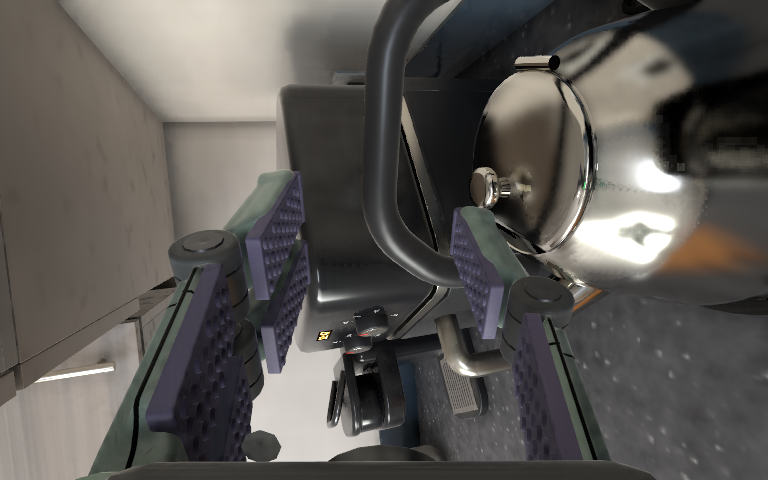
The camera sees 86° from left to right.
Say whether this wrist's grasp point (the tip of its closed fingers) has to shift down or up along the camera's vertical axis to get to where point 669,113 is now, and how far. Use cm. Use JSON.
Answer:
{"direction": "up", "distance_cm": 6.0}

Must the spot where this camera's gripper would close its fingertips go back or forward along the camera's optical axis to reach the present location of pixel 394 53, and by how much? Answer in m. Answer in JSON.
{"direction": "forward", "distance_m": 0.051}

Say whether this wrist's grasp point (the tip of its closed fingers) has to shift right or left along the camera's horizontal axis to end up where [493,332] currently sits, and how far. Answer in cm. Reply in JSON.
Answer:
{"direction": "right", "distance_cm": 3.1}

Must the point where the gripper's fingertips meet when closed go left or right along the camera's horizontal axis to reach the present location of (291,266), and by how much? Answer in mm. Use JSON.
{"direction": "left", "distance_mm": 28}

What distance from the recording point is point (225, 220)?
85.8cm

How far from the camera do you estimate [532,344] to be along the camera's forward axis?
0.276 ft

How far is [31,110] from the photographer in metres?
0.318

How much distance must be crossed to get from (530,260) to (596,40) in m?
0.126

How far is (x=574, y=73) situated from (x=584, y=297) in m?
0.143

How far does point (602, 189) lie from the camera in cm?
19.1

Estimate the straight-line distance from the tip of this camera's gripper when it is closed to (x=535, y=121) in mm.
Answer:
128

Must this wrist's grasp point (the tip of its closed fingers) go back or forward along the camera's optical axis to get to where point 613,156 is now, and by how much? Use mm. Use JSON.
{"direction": "forward", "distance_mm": 54}

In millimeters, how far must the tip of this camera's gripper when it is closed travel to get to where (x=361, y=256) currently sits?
215

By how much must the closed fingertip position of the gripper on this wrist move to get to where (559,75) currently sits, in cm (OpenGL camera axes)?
(9.0, 8.7, -7.4)

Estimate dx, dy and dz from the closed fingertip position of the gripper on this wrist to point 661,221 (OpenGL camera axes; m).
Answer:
(0.130, 0.013, -0.058)

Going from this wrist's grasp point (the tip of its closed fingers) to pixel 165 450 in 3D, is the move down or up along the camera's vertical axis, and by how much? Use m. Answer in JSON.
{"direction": "down", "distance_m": 0.023}

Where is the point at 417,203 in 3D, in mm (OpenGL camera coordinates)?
(31, 34, -384)

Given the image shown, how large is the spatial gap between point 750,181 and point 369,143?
171 millimetres

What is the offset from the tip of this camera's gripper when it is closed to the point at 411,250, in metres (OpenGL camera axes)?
(0.017, -0.001, -0.092)

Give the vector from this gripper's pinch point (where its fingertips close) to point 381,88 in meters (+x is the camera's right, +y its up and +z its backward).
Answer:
(0.000, 0.074, -0.055)
